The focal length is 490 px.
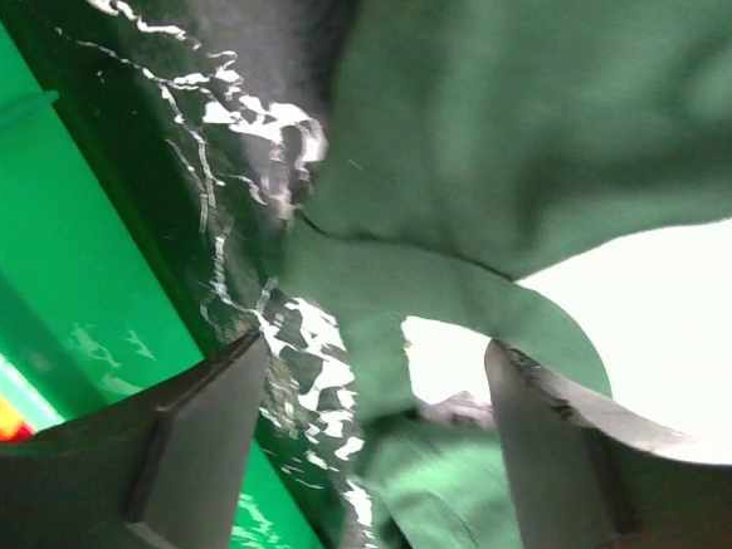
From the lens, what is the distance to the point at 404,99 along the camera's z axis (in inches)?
4.50

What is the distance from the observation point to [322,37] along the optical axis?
108 mm

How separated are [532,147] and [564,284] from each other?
0.135 feet

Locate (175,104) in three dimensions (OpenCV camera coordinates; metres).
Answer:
(-0.047, -0.042, 0.123)

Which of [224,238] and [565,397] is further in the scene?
[224,238]

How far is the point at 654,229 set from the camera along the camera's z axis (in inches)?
4.74

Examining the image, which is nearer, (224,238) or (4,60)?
(4,60)

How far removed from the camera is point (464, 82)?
0.110 meters

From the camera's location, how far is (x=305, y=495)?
0.246 metres

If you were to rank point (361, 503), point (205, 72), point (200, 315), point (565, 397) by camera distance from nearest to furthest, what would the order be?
point (565, 397) < point (205, 72) < point (200, 315) < point (361, 503)

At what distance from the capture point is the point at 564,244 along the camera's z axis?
0.125 metres

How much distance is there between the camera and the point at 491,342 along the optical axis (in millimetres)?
149

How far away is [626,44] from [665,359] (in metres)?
0.097

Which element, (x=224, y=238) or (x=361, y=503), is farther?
(x=361, y=503)

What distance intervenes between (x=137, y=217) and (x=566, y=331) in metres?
0.132

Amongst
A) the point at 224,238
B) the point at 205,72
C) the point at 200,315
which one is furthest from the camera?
the point at 200,315

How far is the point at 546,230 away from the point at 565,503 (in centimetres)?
6.5

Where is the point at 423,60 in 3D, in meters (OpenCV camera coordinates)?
(0.013, -0.047, 0.108)

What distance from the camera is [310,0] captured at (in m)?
0.104

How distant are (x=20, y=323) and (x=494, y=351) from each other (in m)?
0.116

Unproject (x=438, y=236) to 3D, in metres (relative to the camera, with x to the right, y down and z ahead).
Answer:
(0.020, -0.010, 0.135)

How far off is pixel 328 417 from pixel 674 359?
5.00 inches

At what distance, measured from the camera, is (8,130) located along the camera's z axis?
0.107m
